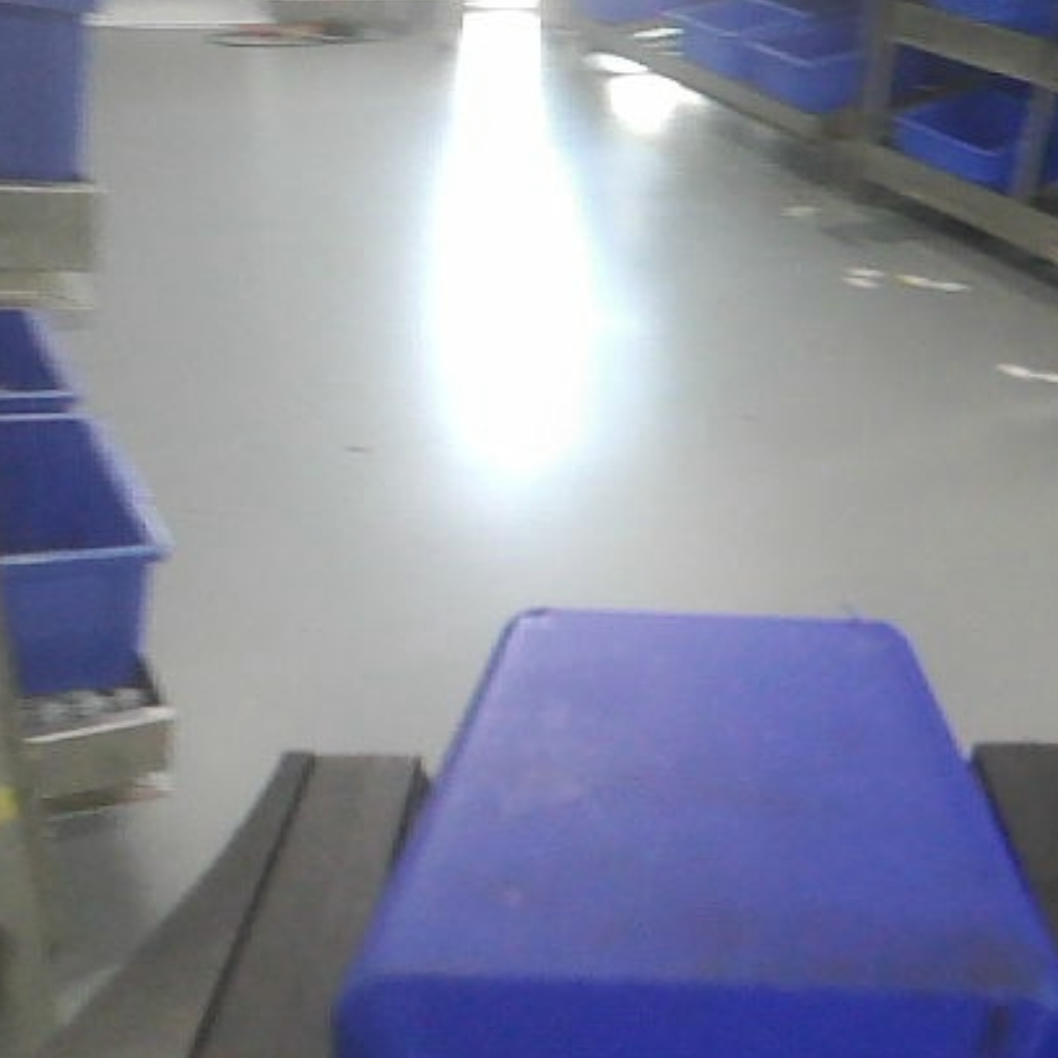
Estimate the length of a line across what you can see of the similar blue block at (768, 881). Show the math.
Real size ≈ 4.1 cm
Edges: (391, 881), (1020, 881)
Size in the image = 1020 − 391 = 629 px
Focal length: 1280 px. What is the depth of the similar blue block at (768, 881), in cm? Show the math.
Distance from the camera = focal length × real size / size in the image = 1280 × 4.1 / 629 = 8.3 cm
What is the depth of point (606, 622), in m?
0.119
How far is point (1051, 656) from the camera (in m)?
1.896
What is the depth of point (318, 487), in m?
2.052
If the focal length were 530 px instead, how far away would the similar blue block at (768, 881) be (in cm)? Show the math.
Distance from the camera = focal length × real size / size in the image = 530 × 4.1 / 629 = 3.5 cm
